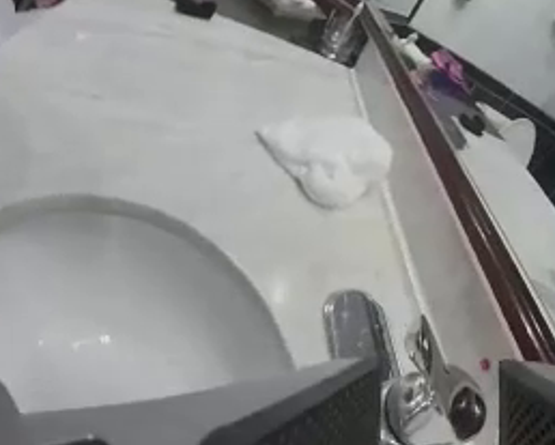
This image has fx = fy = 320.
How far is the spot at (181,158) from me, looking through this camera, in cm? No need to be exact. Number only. 39
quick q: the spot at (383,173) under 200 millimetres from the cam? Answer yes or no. no
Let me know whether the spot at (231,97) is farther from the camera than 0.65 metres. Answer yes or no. no
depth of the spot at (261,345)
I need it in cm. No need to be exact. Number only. 28
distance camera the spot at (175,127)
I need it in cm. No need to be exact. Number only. 42
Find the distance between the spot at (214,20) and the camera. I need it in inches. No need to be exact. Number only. 26
